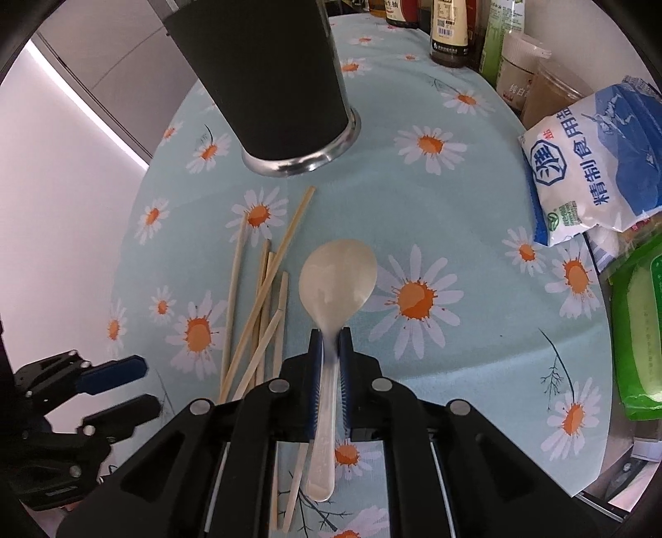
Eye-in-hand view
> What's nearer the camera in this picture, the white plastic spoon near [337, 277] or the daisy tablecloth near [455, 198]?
The white plastic spoon.
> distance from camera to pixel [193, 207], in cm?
21.9 centimetres.
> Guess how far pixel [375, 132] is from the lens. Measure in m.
0.200 metres.
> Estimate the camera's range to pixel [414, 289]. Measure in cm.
15.0 centimetres.
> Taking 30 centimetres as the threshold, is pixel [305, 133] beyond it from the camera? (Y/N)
N.
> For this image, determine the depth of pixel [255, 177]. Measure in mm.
211 millimetres.
